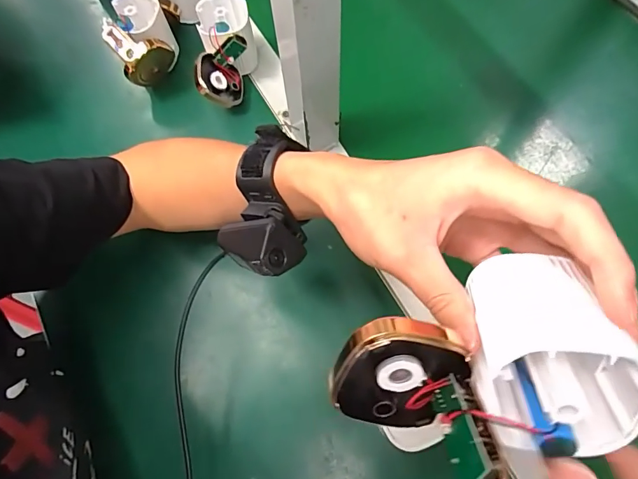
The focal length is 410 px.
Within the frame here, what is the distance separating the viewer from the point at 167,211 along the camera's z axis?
13.22 inches

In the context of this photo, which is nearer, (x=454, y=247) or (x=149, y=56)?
(x=454, y=247)

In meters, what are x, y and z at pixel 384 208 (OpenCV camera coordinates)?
(0.031, -0.014, 0.195)

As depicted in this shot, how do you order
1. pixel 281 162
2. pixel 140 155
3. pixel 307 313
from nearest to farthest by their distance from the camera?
pixel 281 162, pixel 140 155, pixel 307 313

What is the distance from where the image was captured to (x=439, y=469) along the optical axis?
0.33m

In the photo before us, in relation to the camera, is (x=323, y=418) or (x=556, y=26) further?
(x=556, y=26)

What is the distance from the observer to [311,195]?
0.750 ft

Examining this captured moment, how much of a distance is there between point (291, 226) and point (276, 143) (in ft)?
0.17

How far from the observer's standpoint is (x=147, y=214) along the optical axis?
1.127ft

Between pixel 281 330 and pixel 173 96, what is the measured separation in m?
0.30

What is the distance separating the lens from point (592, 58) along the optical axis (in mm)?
502

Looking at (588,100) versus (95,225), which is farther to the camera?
(588,100)

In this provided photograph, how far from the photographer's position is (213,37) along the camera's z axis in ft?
1.40

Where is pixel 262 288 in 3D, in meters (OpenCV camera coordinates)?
(-0.055, 0.047, 0.402)

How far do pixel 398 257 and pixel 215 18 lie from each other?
1.203 feet

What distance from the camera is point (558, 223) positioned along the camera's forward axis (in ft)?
0.50

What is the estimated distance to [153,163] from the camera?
33.2 centimetres

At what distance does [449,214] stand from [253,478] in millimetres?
279

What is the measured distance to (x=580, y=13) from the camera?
523 millimetres

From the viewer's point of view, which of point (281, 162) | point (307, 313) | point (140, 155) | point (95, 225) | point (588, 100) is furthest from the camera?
point (588, 100)

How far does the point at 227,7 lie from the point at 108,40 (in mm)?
126

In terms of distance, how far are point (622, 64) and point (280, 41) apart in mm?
407

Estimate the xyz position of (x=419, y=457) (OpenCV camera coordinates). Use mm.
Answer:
(82, 176, 335)
